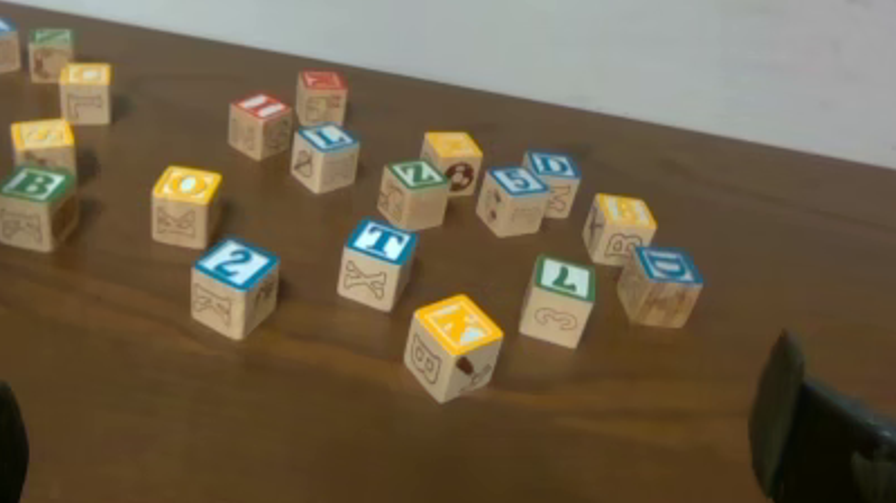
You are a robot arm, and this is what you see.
Q: Is the cube at (376, 263) displaced by at most 0.05 m from the gripper's pointing axis? Return a boolean.
A: false
Q: Is the gripper's fingertip position past the yellow block at (456, 319) after moving 0.3 m forward? Return a boolean.
A: true
Q: Determine whether the gripper lies to the right or left of the yellow block at (456, 319) in image coordinates.
A: left
Q: Does 0.1 m of forward motion overshoot the cube at (376, 263), in terms of where the gripper's fingertips end up? Return a boolean.
A: false
